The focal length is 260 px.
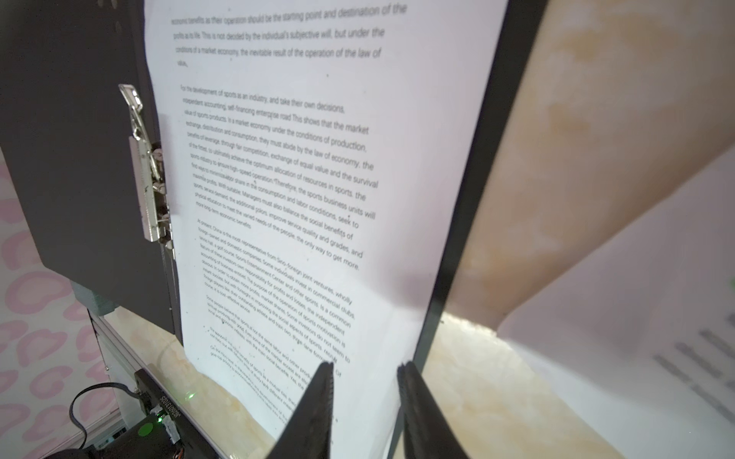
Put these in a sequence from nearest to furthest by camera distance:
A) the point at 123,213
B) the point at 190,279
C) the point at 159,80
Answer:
the point at 159,80 → the point at 190,279 → the point at 123,213

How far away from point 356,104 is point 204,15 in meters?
0.10

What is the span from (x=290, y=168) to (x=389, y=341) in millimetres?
94

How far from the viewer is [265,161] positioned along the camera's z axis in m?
0.14

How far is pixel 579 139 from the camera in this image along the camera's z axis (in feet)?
0.25

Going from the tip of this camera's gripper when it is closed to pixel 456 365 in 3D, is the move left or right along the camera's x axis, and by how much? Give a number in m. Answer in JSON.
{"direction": "right", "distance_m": 0.042}

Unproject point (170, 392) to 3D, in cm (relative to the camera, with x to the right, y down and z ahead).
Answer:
(-27.0, 21.1, 35.5)

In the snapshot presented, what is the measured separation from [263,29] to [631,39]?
0.432ft

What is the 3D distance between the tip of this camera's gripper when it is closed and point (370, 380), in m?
0.05

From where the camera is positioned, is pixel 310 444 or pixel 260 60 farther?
pixel 260 60

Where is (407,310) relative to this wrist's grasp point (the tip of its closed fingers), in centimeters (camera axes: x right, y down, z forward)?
(2.0, -1.7, 2.1)

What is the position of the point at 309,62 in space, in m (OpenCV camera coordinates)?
(-0.023, -0.066, 0.109)

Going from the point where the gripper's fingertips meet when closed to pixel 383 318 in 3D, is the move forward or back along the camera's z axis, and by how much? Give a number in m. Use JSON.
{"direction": "forward", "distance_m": 0.029}

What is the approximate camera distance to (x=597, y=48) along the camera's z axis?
0.07 meters

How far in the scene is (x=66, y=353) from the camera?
49.2cm

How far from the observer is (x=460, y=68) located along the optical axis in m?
0.08

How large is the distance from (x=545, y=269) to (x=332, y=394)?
0.273 ft

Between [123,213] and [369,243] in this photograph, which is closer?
[369,243]

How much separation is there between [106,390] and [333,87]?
0.82m

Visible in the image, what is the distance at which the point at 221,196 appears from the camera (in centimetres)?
16.4

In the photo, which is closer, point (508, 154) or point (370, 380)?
point (508, 154)

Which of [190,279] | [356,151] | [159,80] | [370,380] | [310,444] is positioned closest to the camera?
[310,444]

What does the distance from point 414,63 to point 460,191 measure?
0.04 metres

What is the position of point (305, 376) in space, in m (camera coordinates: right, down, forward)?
(-0.039, 0.090, 0.168)

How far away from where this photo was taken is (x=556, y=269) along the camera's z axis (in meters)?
0.09

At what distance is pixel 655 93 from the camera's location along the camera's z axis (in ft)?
0.21

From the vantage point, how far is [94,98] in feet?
0.71
